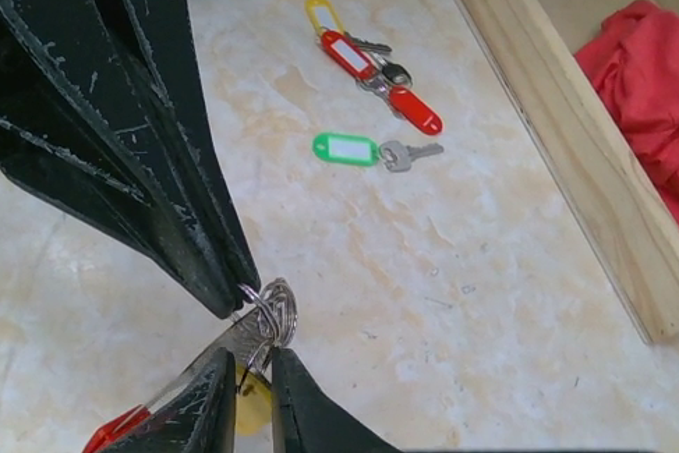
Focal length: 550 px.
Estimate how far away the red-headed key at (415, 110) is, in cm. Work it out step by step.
Physical size ≈ 4.8 cm
Edge pixels: (391, 90), (440, 131)
Size in pixels = sqrt((440 - 391)^2 + (131 - 90)^2) = 64 px
Distance = focal length * physical size / size in pixels = 550 * 4.8 / 64 = 41.2 cm
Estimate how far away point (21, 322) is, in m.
0.289
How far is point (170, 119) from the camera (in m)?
0.123
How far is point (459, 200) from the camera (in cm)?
38.9
